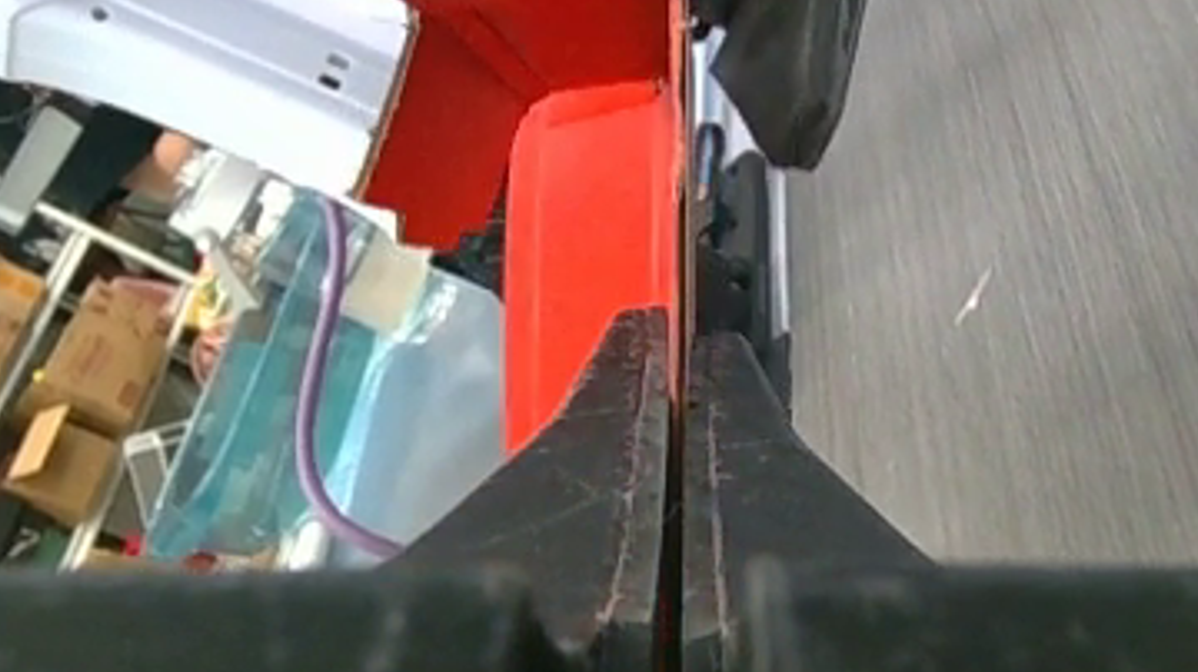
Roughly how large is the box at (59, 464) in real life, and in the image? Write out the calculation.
Actual size ≈ 27.5 cm
Endpoints: (23, 440), (103, 494)
Size in the image = sqrt((103 - 23)^2 + (494 - 440)^2) = 97 px
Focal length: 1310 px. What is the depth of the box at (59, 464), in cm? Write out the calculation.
Distance = focal length * actual size / size in the image = 1310 * 27.5 / 97 = 371.4 cm
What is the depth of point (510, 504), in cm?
8.9
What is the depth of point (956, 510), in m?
0.430
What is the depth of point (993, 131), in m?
0.522
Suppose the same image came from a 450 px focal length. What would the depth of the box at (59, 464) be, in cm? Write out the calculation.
Distance = focal length * actual size / size in the image = 450 * 27.5 / 97 = 127.6 cm
